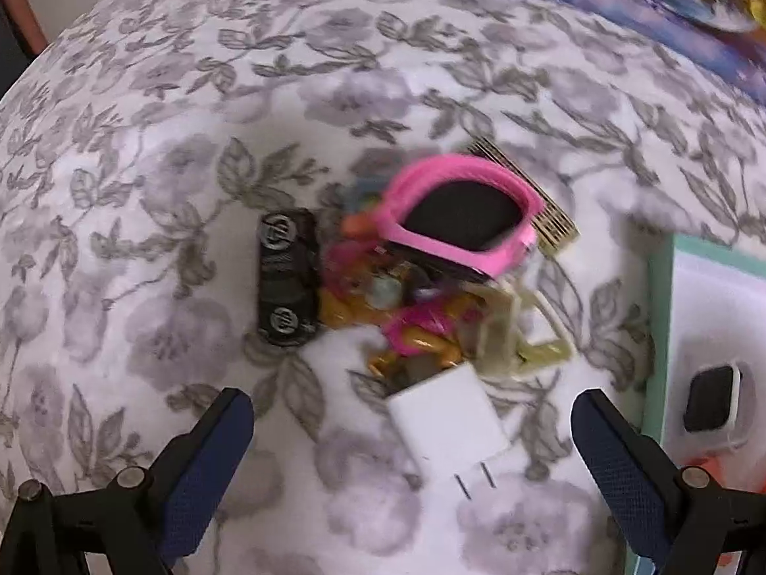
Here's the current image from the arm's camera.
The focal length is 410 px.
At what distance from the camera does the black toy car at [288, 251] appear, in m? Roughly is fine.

Somewhere near 0.18 m.

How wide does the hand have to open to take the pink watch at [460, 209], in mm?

62 mm wide.

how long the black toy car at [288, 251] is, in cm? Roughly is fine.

Looks like 7 cm.

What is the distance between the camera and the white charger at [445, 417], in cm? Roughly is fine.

About 16 cm.

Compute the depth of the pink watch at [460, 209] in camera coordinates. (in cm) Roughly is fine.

Close to 16 cm.

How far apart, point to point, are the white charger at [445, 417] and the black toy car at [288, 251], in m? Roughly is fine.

Around 0.10 m, point to point.

